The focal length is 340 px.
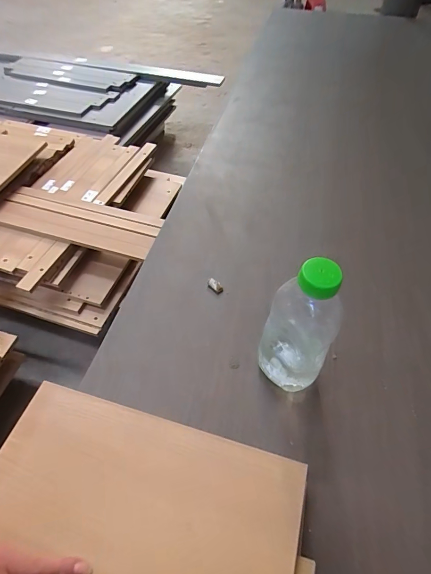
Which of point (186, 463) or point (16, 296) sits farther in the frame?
point (16, 296)

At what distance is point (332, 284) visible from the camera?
32.5 centimetres

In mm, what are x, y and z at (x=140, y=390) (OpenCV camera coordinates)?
(-108, 149, 491)

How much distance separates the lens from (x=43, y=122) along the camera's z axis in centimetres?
163.5

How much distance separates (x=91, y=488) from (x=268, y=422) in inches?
8.89

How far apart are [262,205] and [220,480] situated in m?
0.525

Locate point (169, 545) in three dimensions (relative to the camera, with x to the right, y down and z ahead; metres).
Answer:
(-0.045, 0.255, 0.338)

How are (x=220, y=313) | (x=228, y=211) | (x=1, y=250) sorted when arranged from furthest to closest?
(x=1, y=250) > (x=228, y=211) > (x=220, y=313)

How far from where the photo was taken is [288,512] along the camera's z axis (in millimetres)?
346

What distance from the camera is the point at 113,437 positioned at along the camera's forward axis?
394 mm

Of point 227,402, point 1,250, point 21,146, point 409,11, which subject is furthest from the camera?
point 409,11

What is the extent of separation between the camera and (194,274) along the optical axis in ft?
1.997

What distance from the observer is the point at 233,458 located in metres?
0.379

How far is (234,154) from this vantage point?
0.848 m

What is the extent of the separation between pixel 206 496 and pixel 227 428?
10.4cm

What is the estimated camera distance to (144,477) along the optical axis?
37.0 centimetres

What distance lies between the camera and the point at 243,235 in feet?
2.174

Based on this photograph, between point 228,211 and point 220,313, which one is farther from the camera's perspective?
point 228,211

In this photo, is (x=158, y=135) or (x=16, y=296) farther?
(x=158, y=135)

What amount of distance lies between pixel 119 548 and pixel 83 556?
0.032m

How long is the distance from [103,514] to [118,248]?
86.6 centimetres

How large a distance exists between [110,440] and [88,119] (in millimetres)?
1626

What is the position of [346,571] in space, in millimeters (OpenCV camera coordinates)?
(137, 299, 360)
